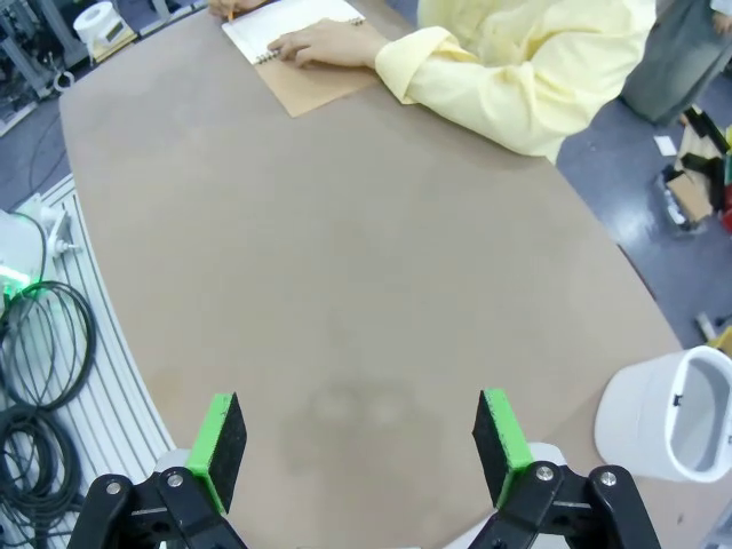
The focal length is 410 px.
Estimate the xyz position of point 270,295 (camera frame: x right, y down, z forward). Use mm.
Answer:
(-106, 11, 457)

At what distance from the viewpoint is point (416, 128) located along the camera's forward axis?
0.531 m

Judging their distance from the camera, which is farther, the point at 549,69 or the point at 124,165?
the point at 124,165

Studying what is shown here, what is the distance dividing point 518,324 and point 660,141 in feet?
6.578

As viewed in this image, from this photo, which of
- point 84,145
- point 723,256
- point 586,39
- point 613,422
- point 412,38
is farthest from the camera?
point 723,256

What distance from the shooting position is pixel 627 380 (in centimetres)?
38.8

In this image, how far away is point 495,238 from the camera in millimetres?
485

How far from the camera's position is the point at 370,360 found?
439 millimetres

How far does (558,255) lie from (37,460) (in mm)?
860

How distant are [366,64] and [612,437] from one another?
567 mm

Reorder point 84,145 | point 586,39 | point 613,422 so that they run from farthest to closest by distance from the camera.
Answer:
1. point 84,145
2. point 586,39
3. point 613,422

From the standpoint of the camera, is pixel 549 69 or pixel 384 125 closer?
pixel 549 69

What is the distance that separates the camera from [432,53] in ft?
1.637

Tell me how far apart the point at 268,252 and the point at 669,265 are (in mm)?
1771

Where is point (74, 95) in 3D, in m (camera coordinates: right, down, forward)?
(-0.519, -0.341, 0.557)

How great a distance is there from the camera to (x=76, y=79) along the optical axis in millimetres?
1695

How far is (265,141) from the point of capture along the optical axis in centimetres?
52.0

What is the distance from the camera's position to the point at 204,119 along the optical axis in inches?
20.96

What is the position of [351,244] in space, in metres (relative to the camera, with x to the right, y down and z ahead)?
(-0.016, -0.048, 0.478)

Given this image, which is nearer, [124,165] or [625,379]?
[625,379]

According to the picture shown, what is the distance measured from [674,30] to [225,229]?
1.967m

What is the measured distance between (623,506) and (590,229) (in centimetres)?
50.3

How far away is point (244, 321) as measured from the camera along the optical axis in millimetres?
448
